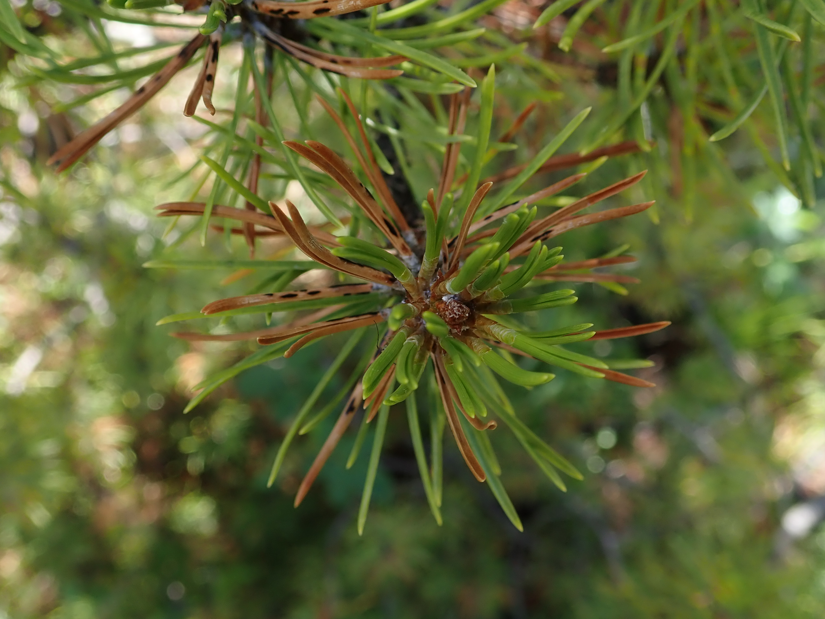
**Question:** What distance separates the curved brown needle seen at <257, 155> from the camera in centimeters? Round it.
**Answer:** 12 cm

